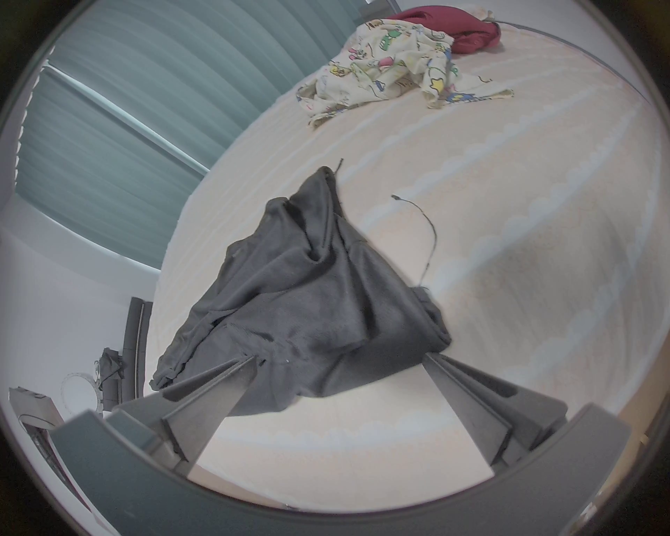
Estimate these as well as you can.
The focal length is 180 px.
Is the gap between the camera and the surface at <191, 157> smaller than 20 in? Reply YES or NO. NO
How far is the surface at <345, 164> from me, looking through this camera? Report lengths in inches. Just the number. 7.9
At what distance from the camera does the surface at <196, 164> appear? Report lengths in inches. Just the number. 44.6
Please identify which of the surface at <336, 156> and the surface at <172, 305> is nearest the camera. surface at <336, 156>
